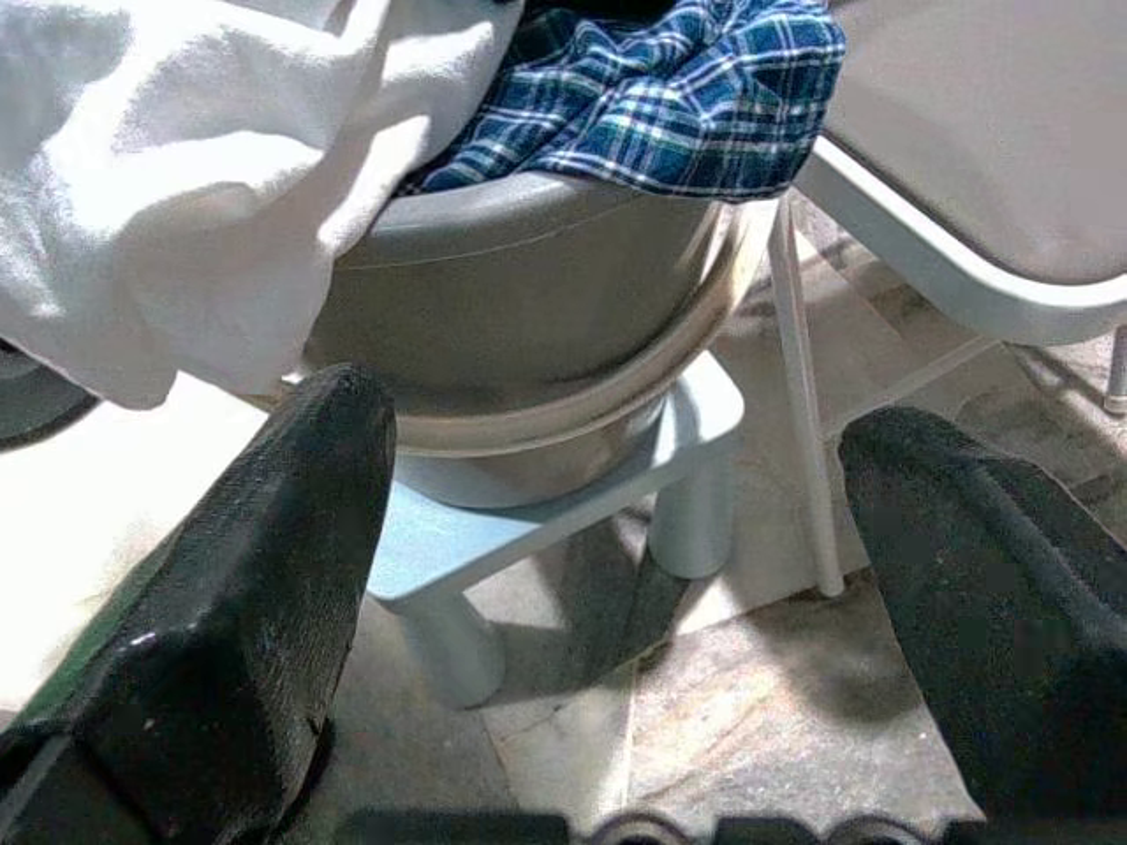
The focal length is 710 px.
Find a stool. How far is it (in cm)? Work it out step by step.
Location: (435, 550)
Opposite edges: (399, 615), (737, 427)
Span in the image = sqrt((737 - 399)**2 + (615 - 427)**2) = 387 px
Physical span ~ 26.7 cm
Distance from the camera = focal length * physical span / span in the image = 710 * 26.7 / 387 = 49.0 cm
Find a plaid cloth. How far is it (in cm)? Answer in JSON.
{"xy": [701, 101], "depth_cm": 19.8}
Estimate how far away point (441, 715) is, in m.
0.693
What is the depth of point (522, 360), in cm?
27.7
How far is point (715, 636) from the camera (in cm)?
71.2
